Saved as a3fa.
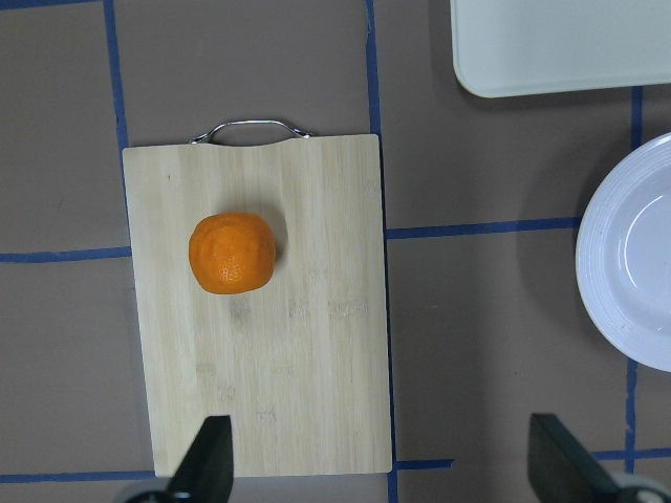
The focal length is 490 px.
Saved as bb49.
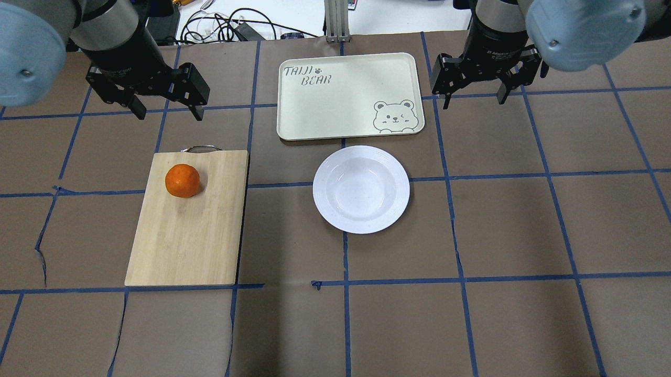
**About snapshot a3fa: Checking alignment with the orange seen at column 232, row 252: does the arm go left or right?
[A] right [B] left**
B

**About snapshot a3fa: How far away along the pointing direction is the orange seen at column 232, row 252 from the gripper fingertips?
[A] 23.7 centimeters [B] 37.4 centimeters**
A

